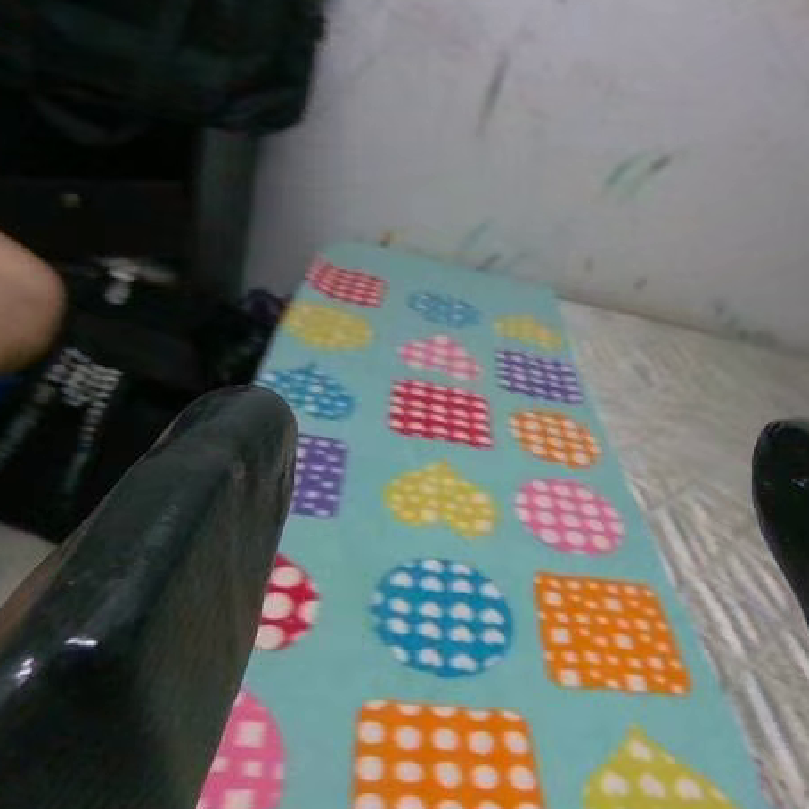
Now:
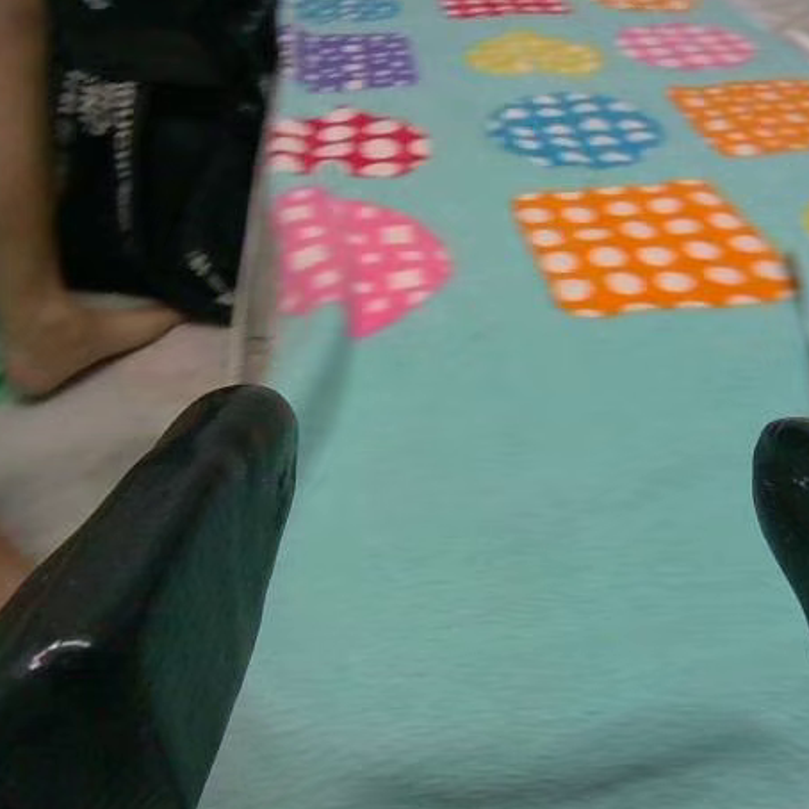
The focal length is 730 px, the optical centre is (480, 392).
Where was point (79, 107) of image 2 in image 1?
[65, 379]
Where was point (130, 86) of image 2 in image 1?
[116, 374]
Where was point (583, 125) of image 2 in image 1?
[451, 610]
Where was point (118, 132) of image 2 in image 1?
[91, 409]
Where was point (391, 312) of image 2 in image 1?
out of view
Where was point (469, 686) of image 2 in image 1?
out of view
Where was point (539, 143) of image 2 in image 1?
[407, 627]
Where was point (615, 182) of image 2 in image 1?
[451, 699]
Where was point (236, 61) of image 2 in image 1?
[214, 377]
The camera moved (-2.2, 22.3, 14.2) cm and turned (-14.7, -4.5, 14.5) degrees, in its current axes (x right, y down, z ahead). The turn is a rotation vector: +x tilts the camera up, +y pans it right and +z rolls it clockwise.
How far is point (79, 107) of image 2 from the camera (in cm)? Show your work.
Same point in image 1: (65, 379)
Lens distortion: small
Without the rotation = (65, 379) rotated by (14.7, 4.5, -14.5) degrees = (117, 290)
Shift in y = 290 - 107 = 183 px
Pixels from centre = 290 - 392 = -102 px
Depth = (focal length * move down - pixels from centre * move ahead) / shift = (730 * 22.3 - (-102) * 14.2) / 183 = (16279 - (-1448.4)) / 183 = 17727.4 / 183 = 96.9 cm
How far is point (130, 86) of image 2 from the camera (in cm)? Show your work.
Same point in image 1: (116, 374)
Lens distortion: small
Without the rotation = (116, 374) rotated by (14.7, 4.5, -14.5) degrees = (161, 273)
Shift in y = 273 - 86 = 187 px
Pixels from centre = 273 - 392 = -119 px
Depth = (focal length * move down - pixels from centre * move ahead) / shift = (730 * 22.3 - (-119) * 14.2) / 187 = (16279 - (-1689.8)) / 187 = 17968.8 / 187 = 96.1 cm
